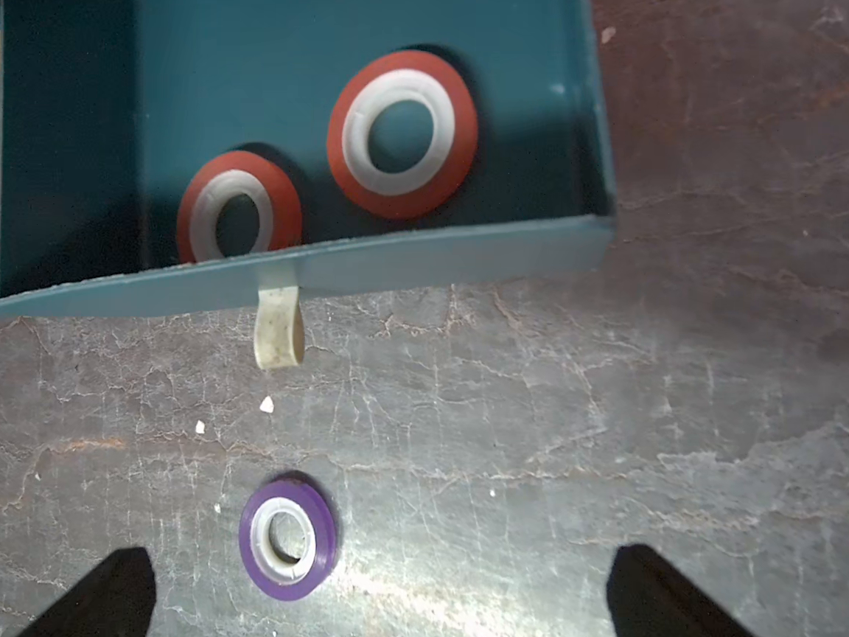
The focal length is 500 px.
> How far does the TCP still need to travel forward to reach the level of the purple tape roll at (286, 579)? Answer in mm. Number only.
105
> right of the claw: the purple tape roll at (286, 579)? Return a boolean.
False
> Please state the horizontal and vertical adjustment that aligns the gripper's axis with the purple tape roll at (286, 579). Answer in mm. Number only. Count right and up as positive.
(-46, -148)
